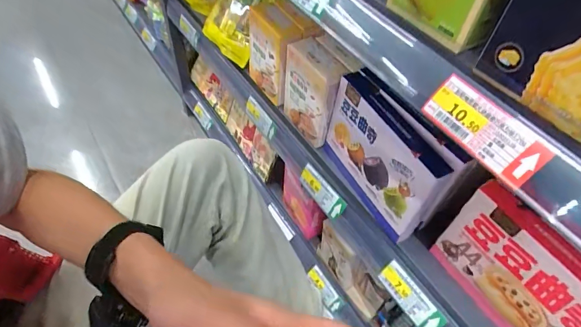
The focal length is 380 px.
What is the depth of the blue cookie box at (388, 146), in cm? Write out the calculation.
Edge pixels: (337, 89), (435, 209)
Real size: about 20.5 cm
Size in pixels = sqrt((435 - 337)^2 + (209 - 89)^2) = 155 px
Depth = focal length * real size / size in pixels = 380 * 20.5 / 155 = 50.3 cm
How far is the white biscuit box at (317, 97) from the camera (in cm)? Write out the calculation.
Edge pixels: (332, 39), (292, 123)
Real size: about 14.6 cm
Size in pixels = sqrt((332 - 292)^2 + (123 - 39)^2) = 93 px
Depth = focal length * real size / size in pixels = 380 * 14.6 / 93 = 59.7 cm
